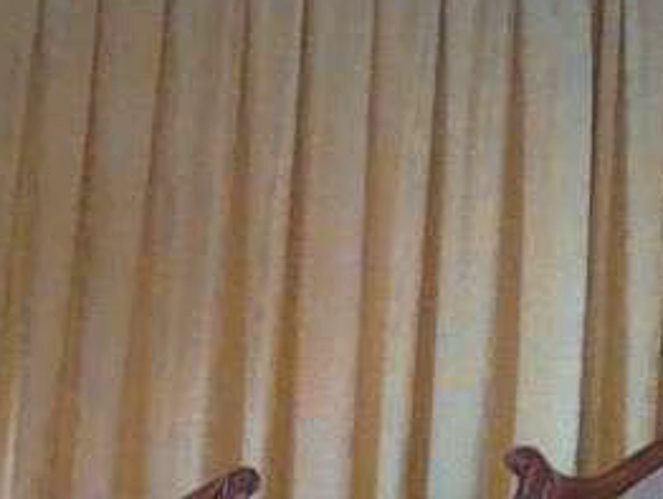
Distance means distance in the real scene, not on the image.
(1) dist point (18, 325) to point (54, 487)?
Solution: 0.4 meters
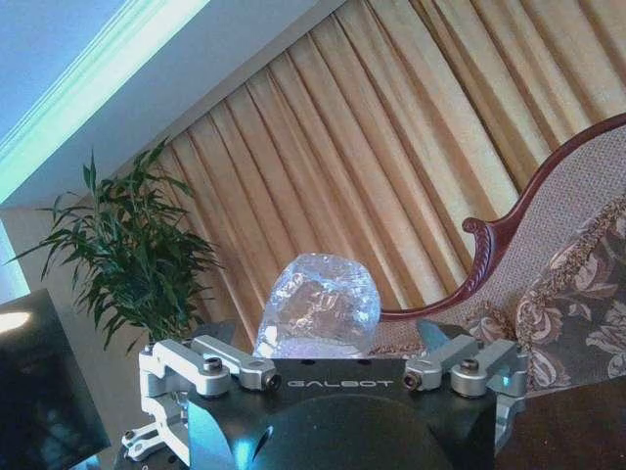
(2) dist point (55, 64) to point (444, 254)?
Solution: 2.2 meters
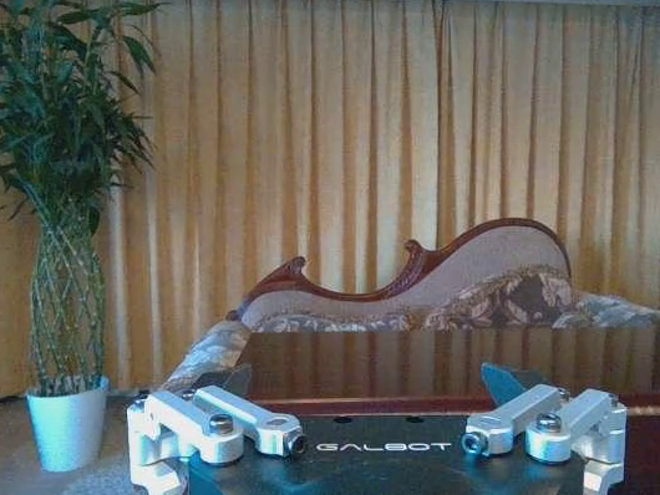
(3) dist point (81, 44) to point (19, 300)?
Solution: 1.5 meters
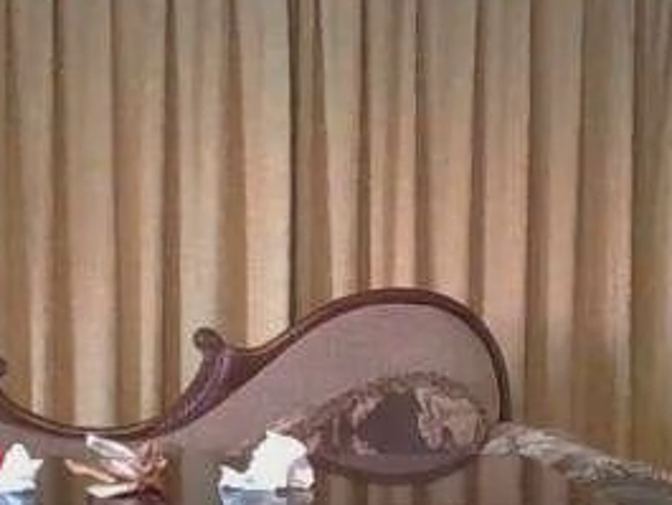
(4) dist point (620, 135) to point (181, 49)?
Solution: 1.4 meters
